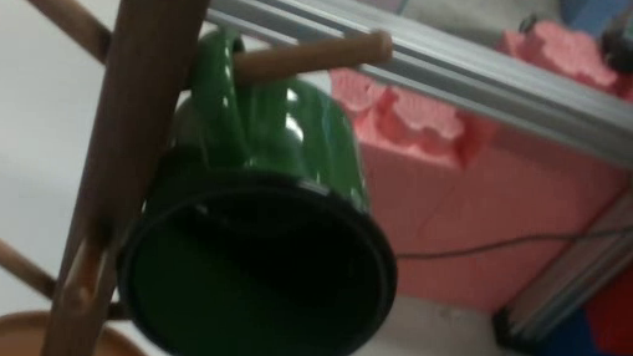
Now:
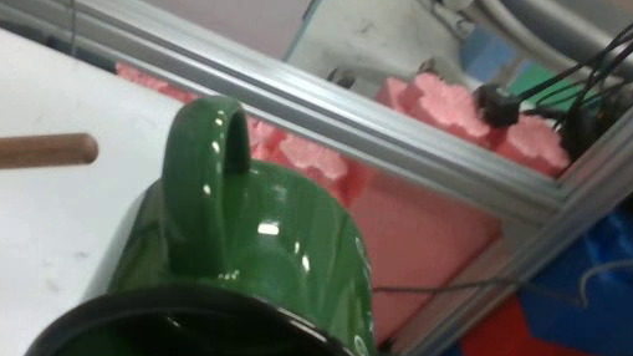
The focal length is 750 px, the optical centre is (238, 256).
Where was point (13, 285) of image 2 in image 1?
hidden
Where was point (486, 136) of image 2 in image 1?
[614, 83]
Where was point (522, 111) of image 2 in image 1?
out of view
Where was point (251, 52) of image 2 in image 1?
[368, 9]
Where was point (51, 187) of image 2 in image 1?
hidden
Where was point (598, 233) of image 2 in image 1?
out of view
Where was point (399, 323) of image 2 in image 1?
[517, 286]
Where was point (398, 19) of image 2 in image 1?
out of view
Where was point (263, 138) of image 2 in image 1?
[374, 101]
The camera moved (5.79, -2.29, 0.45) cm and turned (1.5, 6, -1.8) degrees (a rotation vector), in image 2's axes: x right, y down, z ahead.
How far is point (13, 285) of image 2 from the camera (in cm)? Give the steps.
Same point in image 1: hidden, so can't triangulate
Estimated depth ≈ 55.9 cm
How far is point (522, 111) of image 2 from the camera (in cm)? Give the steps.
Same point in image 1: out of view, so can't triangulate
Estimated depth ≈ 132.2 cm
